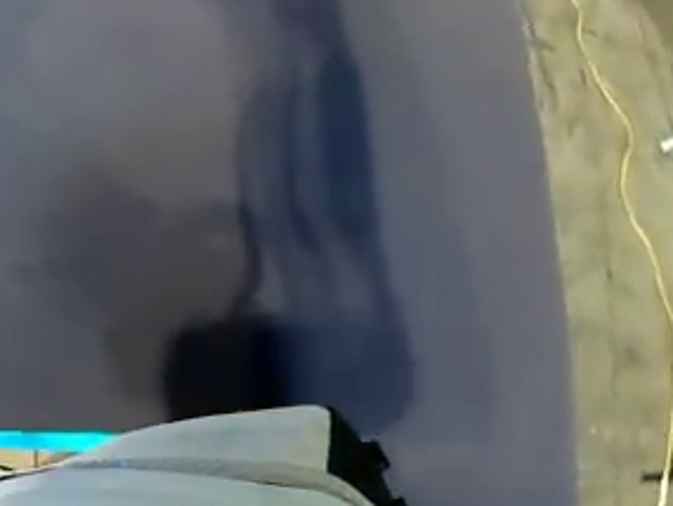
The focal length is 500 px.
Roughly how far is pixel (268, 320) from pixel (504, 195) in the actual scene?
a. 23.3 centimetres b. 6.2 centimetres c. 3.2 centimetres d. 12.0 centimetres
a
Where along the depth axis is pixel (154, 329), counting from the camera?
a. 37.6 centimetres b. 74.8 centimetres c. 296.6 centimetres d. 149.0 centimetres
a
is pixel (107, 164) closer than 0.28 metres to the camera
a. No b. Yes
a
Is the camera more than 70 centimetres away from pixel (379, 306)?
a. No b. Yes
a
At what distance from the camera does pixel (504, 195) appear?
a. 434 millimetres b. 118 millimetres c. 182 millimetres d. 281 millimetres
a
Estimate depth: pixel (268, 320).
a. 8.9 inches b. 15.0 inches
b
